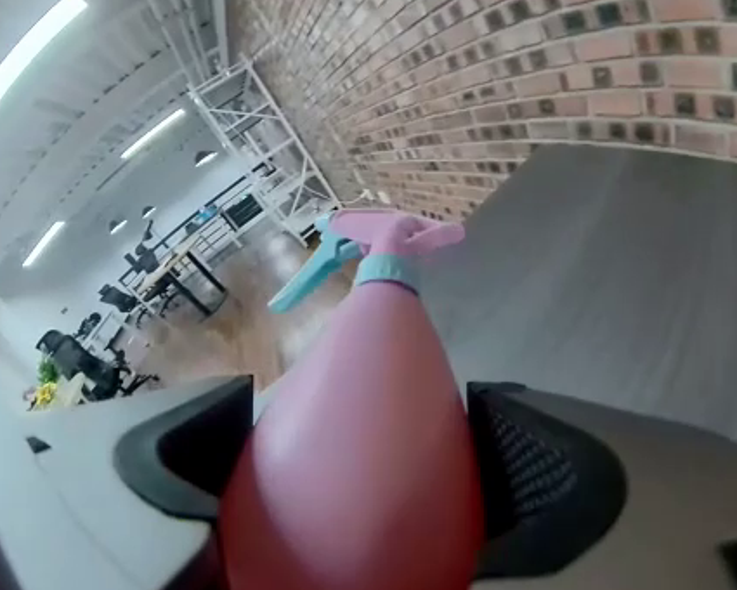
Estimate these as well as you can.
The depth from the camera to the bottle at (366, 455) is 0.06 metres.
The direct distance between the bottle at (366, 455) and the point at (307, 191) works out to 3.26 metres.
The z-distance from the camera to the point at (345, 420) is 0.06 metres.
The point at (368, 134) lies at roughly 1.26 metres from the camera.
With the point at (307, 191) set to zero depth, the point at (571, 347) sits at -2.74 metres.
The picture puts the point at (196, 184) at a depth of 3.92 metres.
